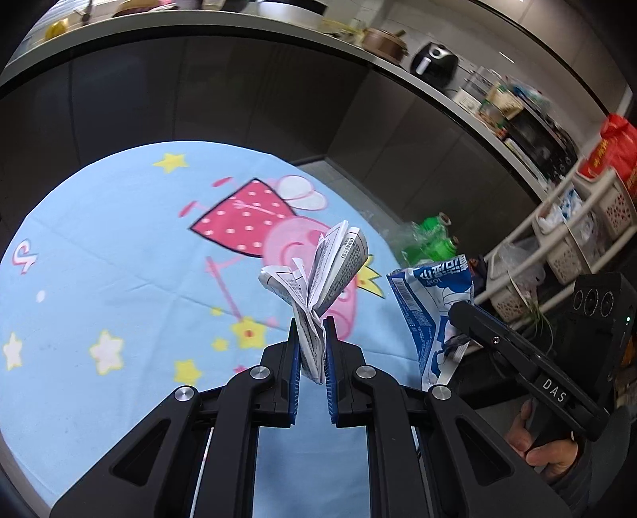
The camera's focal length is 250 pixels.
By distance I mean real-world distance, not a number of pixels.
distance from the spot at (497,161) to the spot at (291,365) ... 129.3 cm
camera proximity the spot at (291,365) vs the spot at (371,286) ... the spot at (291,365)
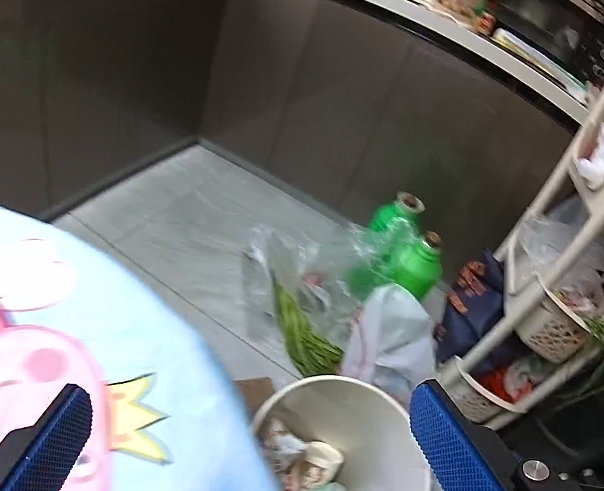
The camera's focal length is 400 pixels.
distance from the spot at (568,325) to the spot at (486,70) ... 69.0 cm
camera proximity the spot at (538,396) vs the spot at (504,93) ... the spot at (538,396)
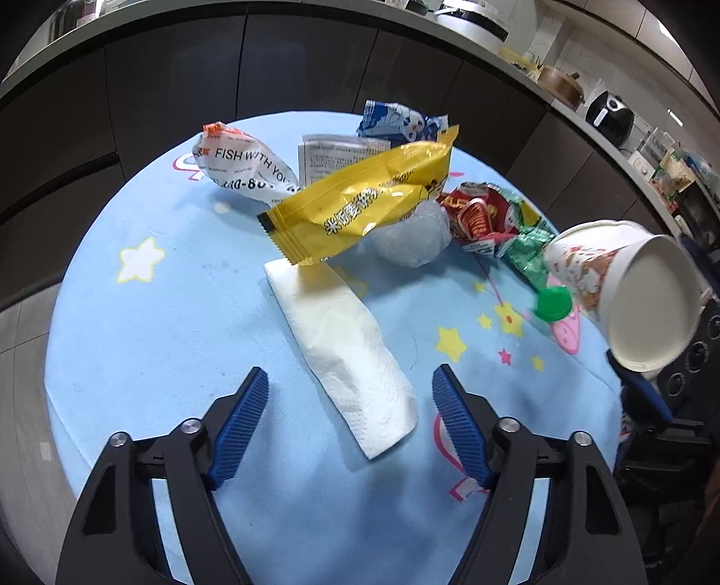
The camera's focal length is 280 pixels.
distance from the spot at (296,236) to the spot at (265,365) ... 6.6 cm
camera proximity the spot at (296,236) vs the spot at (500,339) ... the spot at (296,236)
